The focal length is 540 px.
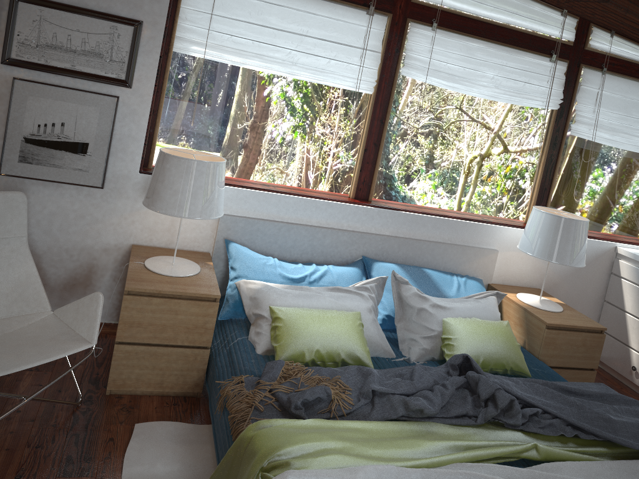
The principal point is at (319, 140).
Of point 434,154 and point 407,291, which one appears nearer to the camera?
point 407,291

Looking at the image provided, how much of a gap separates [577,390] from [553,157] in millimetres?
1802

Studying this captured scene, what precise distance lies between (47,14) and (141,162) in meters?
0.88

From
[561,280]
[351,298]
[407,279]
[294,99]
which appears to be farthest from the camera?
[561,280]

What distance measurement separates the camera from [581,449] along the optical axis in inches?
83.7

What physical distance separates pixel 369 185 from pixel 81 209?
1700 millimetres

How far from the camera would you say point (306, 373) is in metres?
2.28

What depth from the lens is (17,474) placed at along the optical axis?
1.91 meters

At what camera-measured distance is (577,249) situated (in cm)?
324

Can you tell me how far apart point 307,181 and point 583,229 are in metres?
1.69

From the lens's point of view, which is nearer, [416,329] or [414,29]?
[416,329]

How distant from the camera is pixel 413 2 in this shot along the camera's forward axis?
11.2ft

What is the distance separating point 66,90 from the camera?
278 centimetres

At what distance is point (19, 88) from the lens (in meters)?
2.72

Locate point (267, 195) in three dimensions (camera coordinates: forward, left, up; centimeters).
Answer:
(319, 30, -32)

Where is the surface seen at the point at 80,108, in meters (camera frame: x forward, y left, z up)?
(2.81, 1.23, 0.17)

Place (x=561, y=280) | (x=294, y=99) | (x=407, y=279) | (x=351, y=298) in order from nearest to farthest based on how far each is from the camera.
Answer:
(x=351, y=298)
(x=407, y=279)
(x=294, y=99)
(x=561, y=280)

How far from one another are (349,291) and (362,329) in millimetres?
261

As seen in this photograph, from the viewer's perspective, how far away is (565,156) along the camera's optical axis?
12.8 ft

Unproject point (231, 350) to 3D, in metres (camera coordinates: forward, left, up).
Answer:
(2.54, 0.41, -0.98)

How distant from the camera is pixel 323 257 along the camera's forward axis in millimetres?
3294

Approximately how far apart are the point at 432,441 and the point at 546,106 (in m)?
2.52

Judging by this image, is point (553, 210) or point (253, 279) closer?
point (253, 279)
